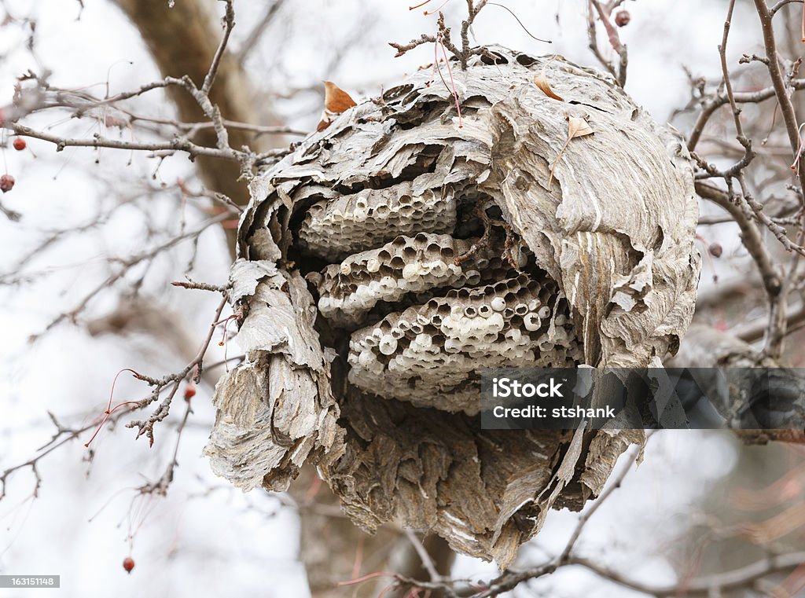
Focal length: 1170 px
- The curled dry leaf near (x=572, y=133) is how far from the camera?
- roughly 50.3 cm
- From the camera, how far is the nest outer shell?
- roughly 48.6 cm
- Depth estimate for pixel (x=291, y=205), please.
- roughly 54.3 cm
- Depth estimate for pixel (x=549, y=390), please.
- roughly 54.5 cm
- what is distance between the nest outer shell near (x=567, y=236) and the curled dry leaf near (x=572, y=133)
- roughly 4.8 cm
